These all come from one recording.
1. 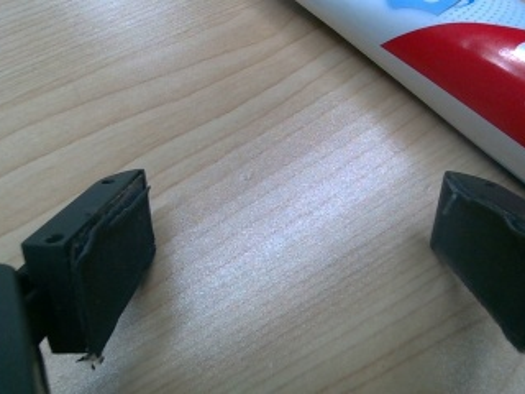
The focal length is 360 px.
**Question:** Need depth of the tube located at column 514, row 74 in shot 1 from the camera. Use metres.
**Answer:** about 0.097 meters

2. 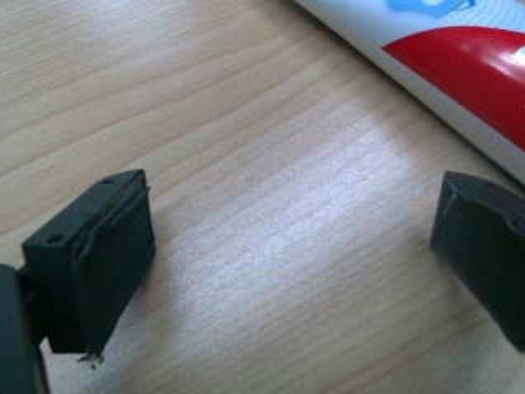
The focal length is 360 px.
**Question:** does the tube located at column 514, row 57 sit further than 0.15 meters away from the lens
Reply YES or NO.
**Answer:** NO

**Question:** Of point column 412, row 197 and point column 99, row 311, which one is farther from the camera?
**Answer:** point column 412, row 197

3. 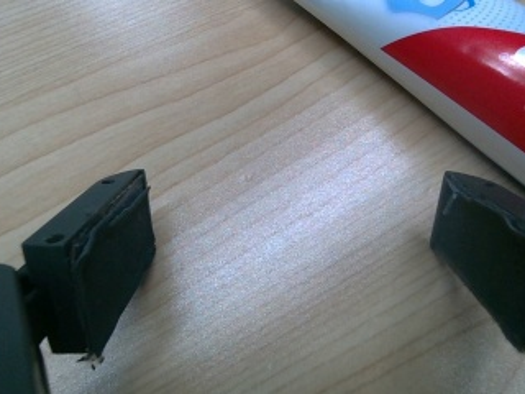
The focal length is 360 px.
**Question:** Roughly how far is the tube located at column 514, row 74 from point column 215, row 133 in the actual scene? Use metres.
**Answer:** about 0.090 meters

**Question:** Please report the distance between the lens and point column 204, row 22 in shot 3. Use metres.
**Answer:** about 0.142 meters

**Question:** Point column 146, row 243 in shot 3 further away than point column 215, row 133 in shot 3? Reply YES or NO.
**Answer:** NO

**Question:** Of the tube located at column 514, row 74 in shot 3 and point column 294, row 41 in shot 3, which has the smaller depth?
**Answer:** the tube located at column 514, row 74 in shot 3

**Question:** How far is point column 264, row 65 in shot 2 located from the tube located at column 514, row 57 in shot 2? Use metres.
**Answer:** about 0.079 meters

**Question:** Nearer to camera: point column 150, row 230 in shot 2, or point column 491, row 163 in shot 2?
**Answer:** point column 150, row 230 in shot 2

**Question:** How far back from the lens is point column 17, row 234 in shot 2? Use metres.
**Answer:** about 0.106 meters

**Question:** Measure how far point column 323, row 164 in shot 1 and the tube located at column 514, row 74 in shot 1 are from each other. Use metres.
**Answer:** about 0.058 meters

